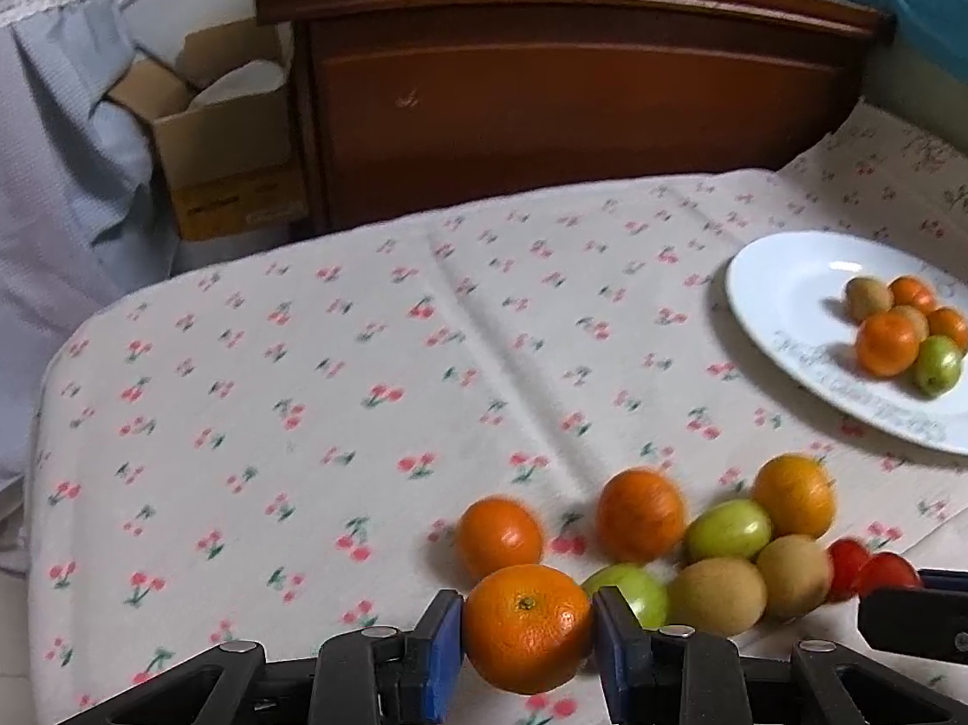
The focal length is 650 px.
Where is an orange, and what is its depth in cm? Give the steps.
Pixel: (524, 622)
Edge pixels: (526, 565), (526, 694)
Size in the image = 694 - 565 = 129 px
Real size ≈ 2.9 cm
Depth = focal length × real size / size in the image = 650 × 2.9 / 129 = 14.6 cm
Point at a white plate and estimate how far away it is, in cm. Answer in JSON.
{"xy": [784, 286], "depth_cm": 35.0}
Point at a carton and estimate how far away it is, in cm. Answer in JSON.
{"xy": [230, 160], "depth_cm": 48.5}
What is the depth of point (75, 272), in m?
0.43
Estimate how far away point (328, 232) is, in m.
0.45
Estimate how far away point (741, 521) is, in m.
0.21
